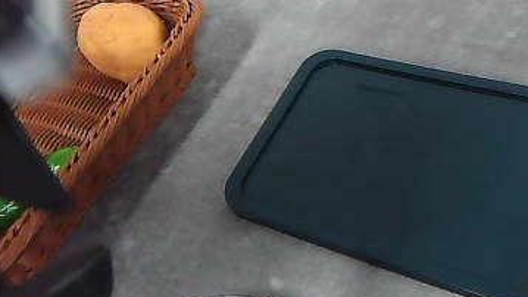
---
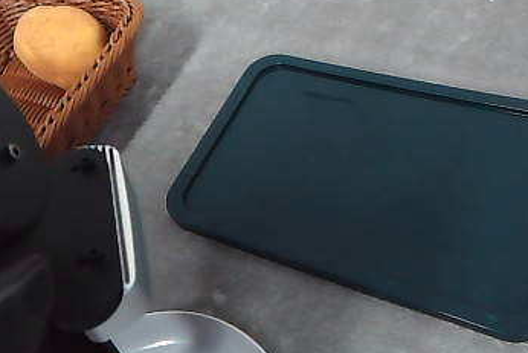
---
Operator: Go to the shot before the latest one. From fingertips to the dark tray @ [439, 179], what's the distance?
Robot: 33.9cm
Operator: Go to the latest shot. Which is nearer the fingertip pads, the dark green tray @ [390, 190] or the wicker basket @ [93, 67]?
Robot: the dark green tray
